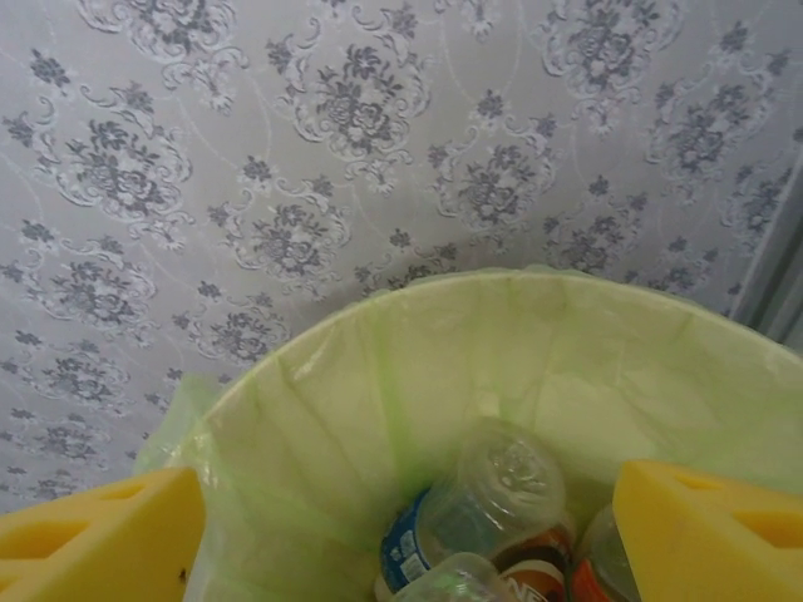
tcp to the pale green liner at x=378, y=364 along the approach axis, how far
5.1 inches.
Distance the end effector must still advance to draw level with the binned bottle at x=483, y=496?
5.6 inches.
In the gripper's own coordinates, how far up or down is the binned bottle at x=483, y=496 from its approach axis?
6.1 inches down.
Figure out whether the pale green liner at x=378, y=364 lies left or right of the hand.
Left.
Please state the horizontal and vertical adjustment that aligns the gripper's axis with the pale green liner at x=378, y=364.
0.5 inches left, then 2.2 inches down.
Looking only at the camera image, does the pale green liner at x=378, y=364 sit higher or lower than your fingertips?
Higher.
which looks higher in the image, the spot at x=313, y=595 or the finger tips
The finger tips.
